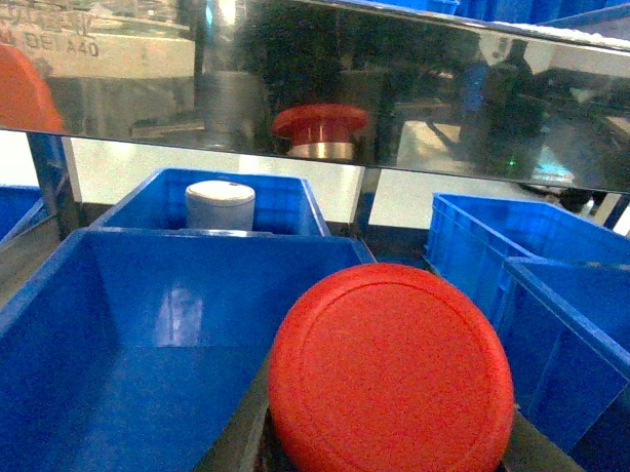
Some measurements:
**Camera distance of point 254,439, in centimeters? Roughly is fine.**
about 6 cm

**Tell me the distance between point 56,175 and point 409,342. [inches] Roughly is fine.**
about 38 in

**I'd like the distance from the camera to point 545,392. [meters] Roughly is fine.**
about 0.50 m

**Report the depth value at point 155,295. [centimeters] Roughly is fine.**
about 54 cm

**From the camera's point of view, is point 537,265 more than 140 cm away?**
no

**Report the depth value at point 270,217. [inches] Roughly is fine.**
about 39 in

